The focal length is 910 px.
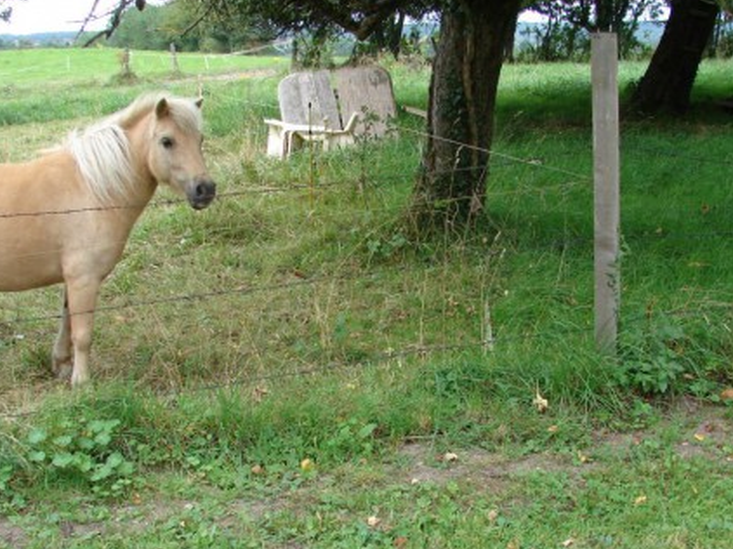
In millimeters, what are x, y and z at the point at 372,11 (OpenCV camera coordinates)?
(68, -2931, 10273)

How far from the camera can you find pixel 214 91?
19.9 metres

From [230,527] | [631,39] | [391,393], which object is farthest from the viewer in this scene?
[631,39]

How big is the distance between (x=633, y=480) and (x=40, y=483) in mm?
3150

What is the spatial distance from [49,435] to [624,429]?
3.32m

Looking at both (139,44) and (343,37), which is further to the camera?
(139,44)

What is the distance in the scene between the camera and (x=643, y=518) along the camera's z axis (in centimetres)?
442

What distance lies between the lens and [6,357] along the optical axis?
265 inches

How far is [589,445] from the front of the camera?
17.1 ft

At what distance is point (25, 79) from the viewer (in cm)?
3477

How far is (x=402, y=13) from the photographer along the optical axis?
13484 mm

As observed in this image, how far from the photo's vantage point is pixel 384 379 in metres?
5.74

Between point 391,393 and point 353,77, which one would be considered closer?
point 391,393

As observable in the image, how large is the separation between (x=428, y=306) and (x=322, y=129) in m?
6.55

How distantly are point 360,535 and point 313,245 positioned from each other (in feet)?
14.6

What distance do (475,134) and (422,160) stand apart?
55cm

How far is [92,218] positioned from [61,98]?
1981 cm

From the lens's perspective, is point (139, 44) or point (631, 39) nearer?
point (631, 39)

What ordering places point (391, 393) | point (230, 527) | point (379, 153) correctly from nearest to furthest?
1. point (230, 527)
2. point (391, 393)
3. point (379, 153)

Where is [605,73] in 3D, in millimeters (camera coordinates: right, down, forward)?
(1406, -1178, 5398)

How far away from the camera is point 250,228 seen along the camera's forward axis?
916 cm

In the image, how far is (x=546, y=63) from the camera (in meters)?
24.9

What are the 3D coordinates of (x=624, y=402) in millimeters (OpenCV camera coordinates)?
(1589, 787, 5547)
